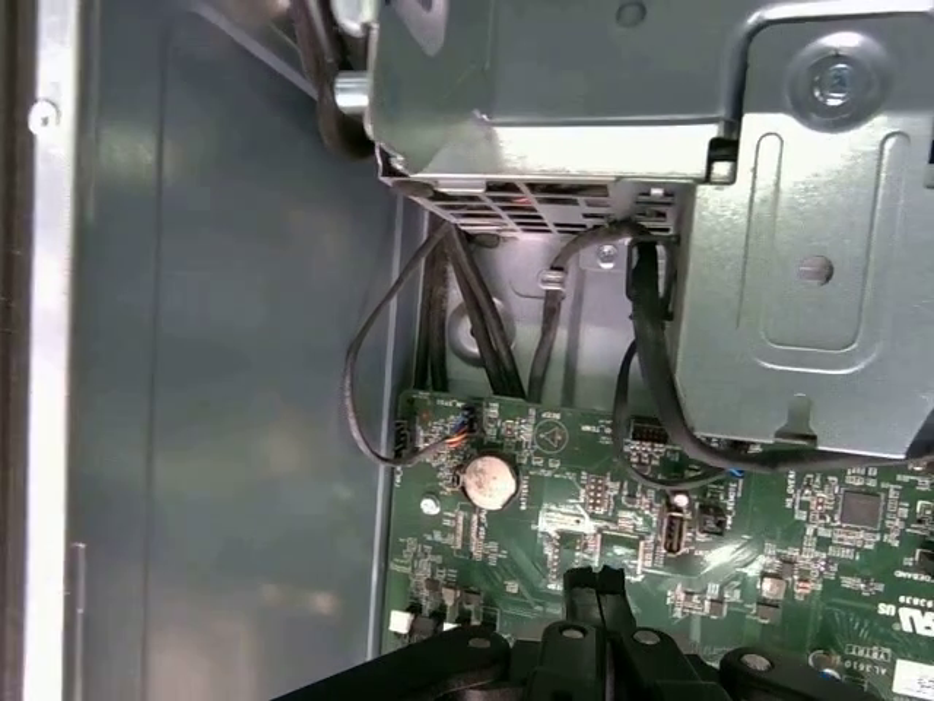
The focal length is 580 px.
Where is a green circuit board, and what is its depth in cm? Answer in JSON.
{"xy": [790, 561], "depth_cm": 19.2}
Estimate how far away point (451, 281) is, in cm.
23.4
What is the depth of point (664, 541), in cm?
19.3
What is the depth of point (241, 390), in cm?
13.6
